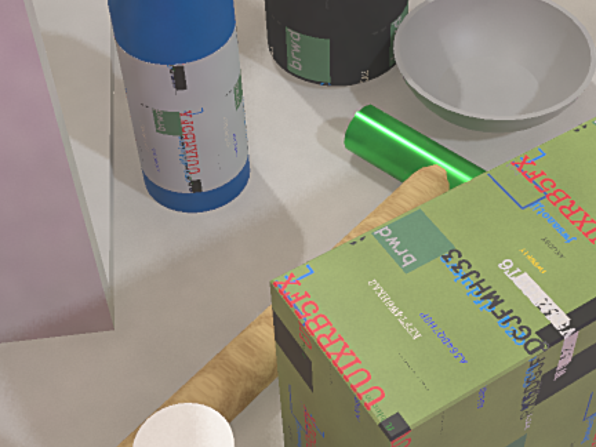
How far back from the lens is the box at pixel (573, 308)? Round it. 31cm.
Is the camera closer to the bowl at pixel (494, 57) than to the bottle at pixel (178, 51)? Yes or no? No.
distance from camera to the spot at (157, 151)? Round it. 53cm.
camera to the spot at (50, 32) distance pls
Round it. 63cm.
